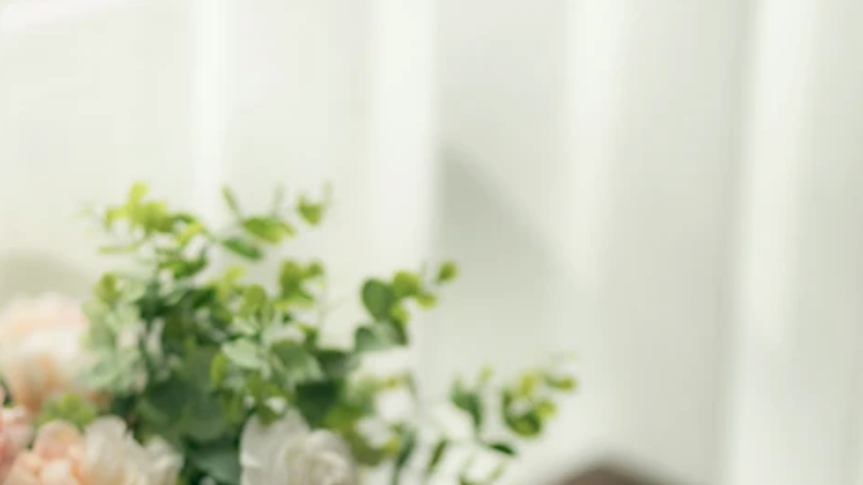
From this vantage point, how far off is the green foliage at (x=277, y=354)? No need to be exact. Spell it out.
one hundred twenty-eight centimetres
Which of the point at (x=618, y=260) or the point at (x=283, y=471) is the shorter distance from the camera?
the point at (x=283, y=471)
Quick check: how far is the green foliage at (x=277, y=354) from the point at (x=659, y=69)? No need to be exact. Spell it out.
fifty-four centimetres
What distance separates the point at (x=659, y=69) from the camera? No need to be exact. Spell it out.
one hundred seventy-three centimetres
Camera-to-point at (x=780, y=168) range? No need to be exact. Spell it out.
one hundred seventy-two centimetres
How far from the point at (x=780, y=168) is the point at (x=618, y=260)? No need to be exact. Spell it out.
thirteen centimetres
